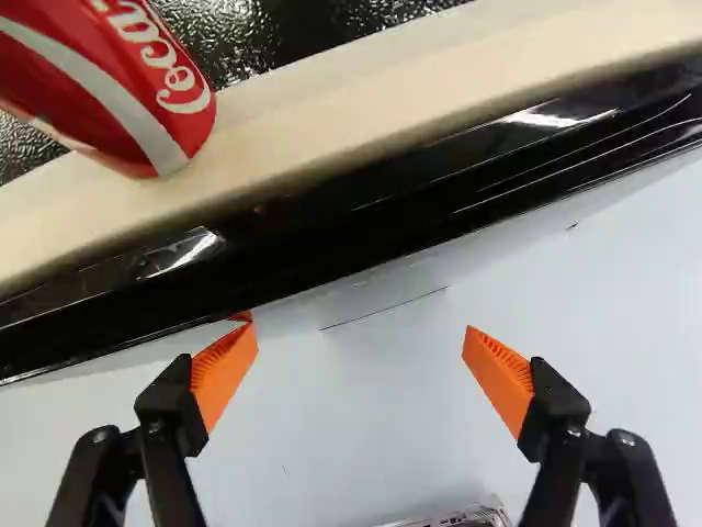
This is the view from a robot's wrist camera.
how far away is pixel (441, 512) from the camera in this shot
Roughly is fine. 0.77m
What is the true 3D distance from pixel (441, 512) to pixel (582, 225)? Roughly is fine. 1.02m
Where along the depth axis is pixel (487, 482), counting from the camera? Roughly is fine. 0.79m
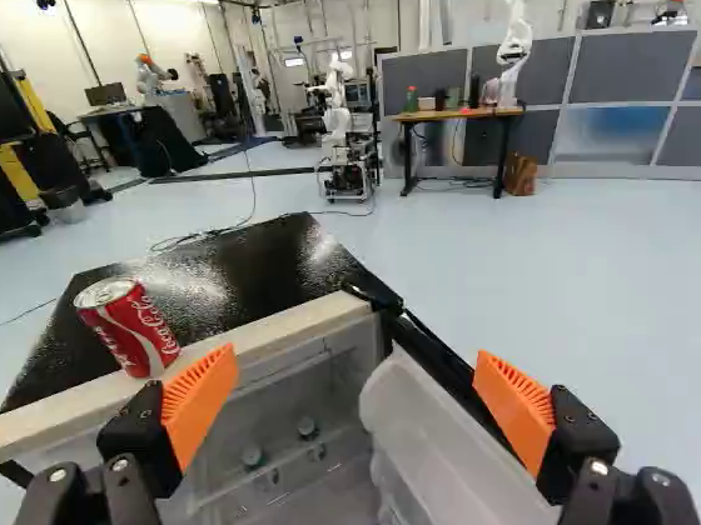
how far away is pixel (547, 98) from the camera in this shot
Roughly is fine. 2.77m
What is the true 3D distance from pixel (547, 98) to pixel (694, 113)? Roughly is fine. 1.17m
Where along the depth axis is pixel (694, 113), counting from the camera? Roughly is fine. 2.43m
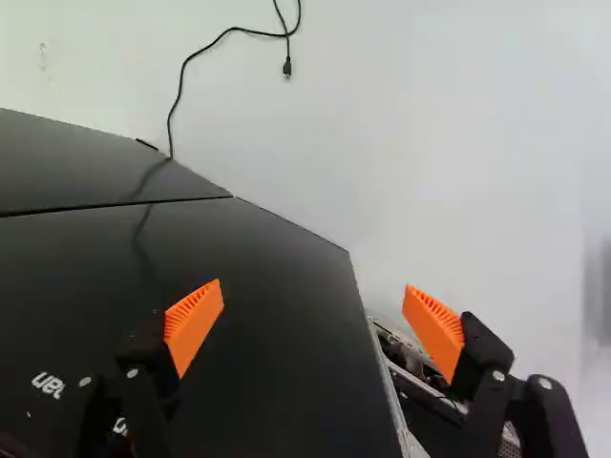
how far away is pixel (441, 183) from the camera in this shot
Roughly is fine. 0.80m
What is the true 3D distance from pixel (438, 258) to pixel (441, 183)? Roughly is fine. 0.27m
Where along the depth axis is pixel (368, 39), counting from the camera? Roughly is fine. 0.72m
